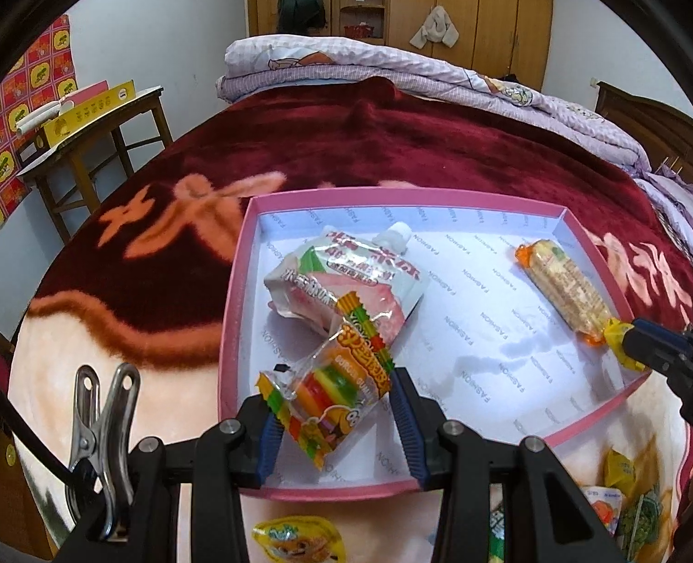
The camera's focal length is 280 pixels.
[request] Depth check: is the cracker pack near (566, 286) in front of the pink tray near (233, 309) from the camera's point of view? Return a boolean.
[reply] false
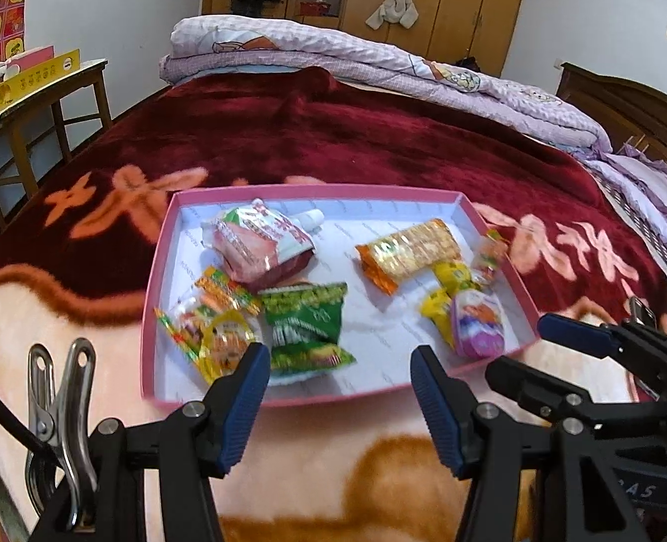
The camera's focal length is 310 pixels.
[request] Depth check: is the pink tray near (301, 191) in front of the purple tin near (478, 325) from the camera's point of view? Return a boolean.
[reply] false
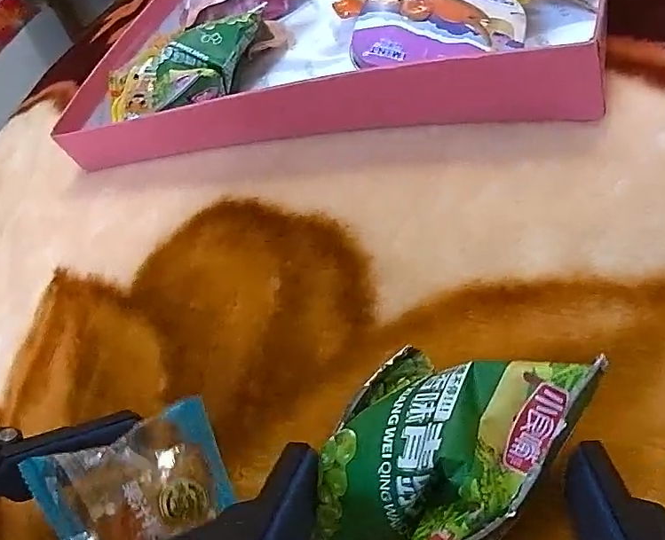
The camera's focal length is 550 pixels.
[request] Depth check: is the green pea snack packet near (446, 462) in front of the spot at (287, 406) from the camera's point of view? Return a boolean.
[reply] true
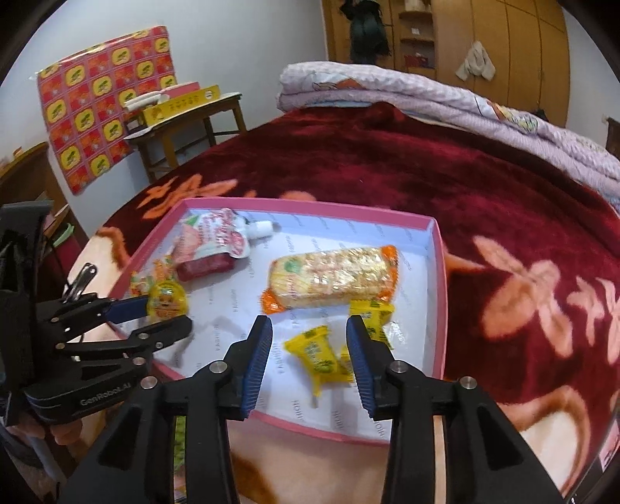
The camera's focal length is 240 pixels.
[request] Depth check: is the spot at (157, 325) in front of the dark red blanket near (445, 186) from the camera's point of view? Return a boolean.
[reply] true
